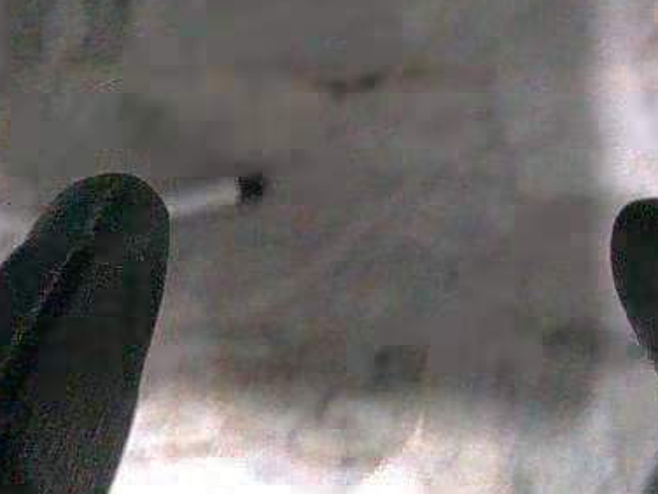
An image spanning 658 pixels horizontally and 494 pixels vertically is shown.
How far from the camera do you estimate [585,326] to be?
0.656 m

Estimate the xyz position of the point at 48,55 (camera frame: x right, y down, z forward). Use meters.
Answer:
(-0.363, -0.248, 0.894)

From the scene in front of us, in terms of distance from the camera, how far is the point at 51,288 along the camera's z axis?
70 mm

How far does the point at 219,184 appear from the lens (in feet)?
2.546

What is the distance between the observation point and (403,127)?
78.1 cm

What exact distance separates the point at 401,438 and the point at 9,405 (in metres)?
0.640

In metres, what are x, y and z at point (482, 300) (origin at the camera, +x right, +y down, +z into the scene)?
(0.148, 0.050, 0.688)

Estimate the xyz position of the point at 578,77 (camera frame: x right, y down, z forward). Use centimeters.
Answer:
(27.0, -18.3, 73.9)

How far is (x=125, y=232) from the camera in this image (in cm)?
8.8

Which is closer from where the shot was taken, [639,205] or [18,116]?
[639,205]

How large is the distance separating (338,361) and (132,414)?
2.036ft

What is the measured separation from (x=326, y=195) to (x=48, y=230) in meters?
0.703

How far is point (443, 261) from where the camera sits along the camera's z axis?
71.4 centimetres

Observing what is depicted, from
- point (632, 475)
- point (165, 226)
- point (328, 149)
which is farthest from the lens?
point (328, 149)

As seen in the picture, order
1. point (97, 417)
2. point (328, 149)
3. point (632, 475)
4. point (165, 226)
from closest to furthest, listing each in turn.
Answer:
1. point (97, 417)
2. point (165, 226)
3. point (632, 475)
4. point (328, 149)

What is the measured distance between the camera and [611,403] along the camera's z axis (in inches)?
25.02

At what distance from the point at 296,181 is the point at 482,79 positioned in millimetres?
238

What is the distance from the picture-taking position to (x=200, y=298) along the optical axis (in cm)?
77.0

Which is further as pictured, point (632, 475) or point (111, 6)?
point (111, 6)

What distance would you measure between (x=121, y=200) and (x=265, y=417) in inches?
25.20

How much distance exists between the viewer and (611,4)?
0.743 meters

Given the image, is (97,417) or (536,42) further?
(536,42)

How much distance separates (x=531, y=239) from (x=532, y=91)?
6.75 inches
